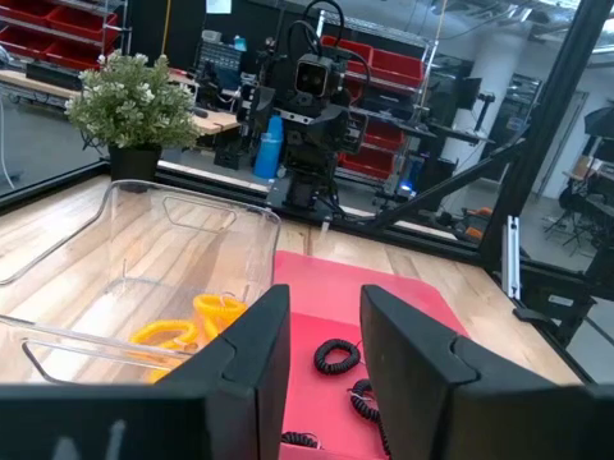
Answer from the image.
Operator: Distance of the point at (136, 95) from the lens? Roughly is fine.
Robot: The point at (136, 95) sits about 60 cm away.
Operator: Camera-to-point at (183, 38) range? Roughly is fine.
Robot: 428 cm, roughly.
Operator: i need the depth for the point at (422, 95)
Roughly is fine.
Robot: Roughly 370 cm from the viewpoint.
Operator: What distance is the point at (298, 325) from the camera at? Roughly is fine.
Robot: Somewhere near 45 cm.
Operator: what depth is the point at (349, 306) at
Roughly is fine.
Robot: The point at (349, 306) sits about 47 cm away.
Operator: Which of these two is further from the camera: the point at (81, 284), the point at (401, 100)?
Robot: The point at (401, 100) is deeper.
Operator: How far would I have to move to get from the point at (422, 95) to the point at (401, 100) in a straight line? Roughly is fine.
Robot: I'd say 20 cm.
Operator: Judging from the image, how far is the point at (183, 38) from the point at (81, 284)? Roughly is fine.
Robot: My estimate is 451 cm.
